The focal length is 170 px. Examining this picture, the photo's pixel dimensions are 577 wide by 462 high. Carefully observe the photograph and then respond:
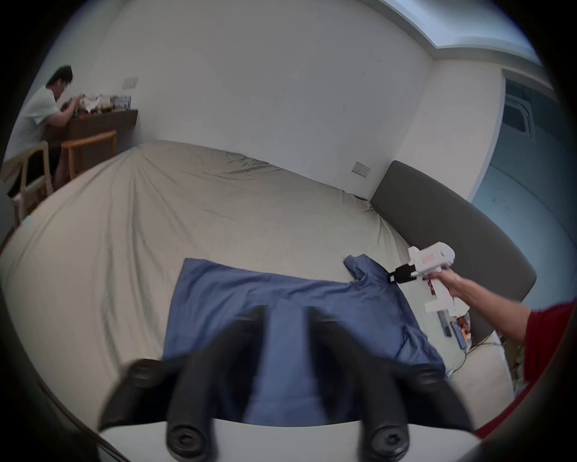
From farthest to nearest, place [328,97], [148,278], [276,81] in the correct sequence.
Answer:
[328,97] → [276,81] → [148,278]

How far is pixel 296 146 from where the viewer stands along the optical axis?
1219 millimetres

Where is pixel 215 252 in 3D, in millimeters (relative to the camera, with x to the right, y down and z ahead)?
(-181, 50, 394)

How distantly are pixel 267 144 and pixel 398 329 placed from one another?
1330 millimetres

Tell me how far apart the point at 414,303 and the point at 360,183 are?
47.92 inches

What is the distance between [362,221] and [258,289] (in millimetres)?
850

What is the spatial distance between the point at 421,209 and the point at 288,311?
1187mm

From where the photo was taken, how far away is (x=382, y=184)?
55.39 inches

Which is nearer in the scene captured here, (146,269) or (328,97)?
(146,269)

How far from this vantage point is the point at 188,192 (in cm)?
55.5

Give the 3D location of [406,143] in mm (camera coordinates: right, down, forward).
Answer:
(1093, -828, 1210)

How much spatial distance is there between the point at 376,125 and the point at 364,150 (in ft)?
0.823

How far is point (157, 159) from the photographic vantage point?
2.273 ft

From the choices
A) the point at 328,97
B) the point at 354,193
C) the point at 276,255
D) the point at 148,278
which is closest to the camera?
the point at 148,278

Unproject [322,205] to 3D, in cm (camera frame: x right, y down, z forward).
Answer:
(19.0, -14.9, 94.6)

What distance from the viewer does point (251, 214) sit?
595mm

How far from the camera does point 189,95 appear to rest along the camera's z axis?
846 mm

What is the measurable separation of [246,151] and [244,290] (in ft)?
3.761

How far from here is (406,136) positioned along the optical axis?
47.52 inches

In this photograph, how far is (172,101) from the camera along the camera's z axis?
83.6 centimetres

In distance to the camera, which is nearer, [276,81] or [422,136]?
[276,81]

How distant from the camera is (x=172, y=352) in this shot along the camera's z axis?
17.9cm

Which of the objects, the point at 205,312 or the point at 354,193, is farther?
the point at 354,193
